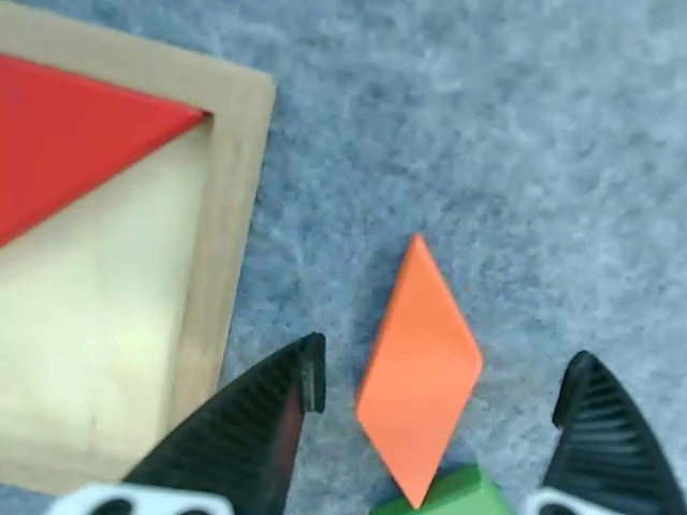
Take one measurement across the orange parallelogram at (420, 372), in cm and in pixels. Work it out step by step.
True size ≈ 2.6 cm
Opposite edges: (372, 356), (473, 390)
Apparent size = √((473 − 372)² + (390 − 356)²) = 107 px
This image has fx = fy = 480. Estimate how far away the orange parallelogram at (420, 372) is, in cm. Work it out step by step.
Depth = focal length × true size / apparent size = 480 × 2.6 / 107 = 11.7 cm
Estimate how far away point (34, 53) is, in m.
0.10
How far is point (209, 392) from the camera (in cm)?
12.4
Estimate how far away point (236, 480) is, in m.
0.08
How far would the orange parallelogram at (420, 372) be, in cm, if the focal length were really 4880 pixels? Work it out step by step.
Depth = focal length × true size / apparent size = 4880 × 2.6 / 107 = 118.6 cm
